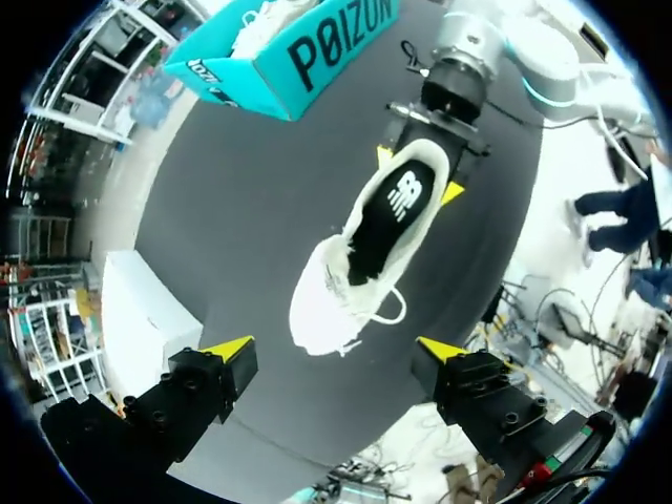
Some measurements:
* **point x=387, y=417 depth value:** 0.307 m
* **depth of point x=414, y=285:** 0.294 m
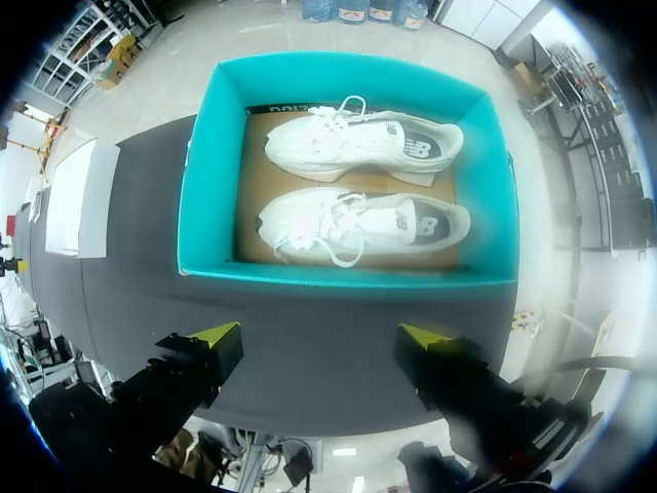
* **point x=182, y=222 depth value:** 0.189 m
* **depth of point x=360, y=253:** 0.245 m
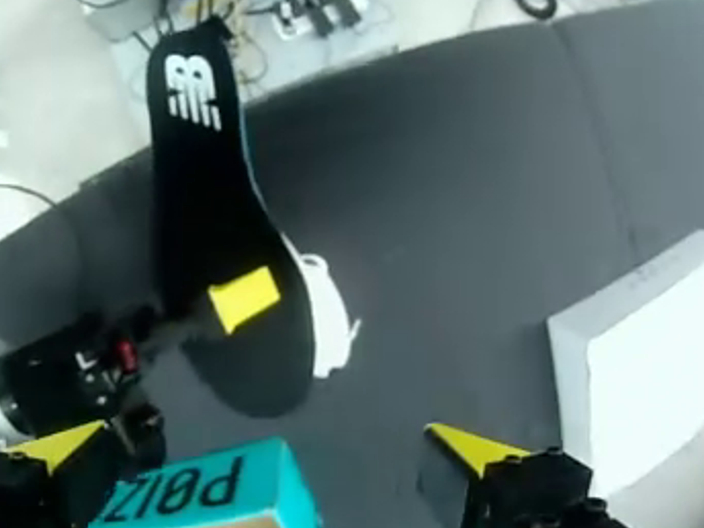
* **point x=74, y=56 depth value:** 1.117 m
* **depth of point x=29, y=44:** 1.085 m
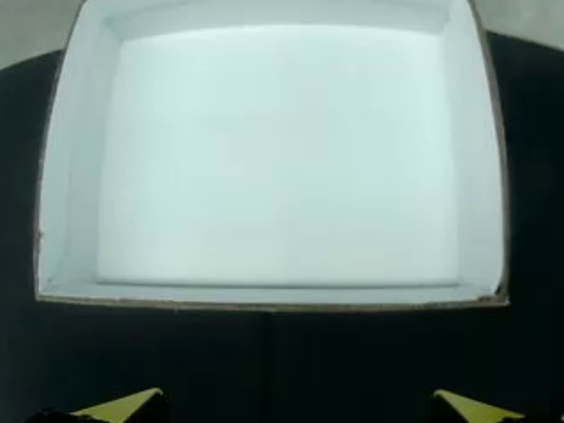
* **point x=106, y=300 depth value:** 0.252 m
* **depth of point x=445, y=353:** 0.328 m
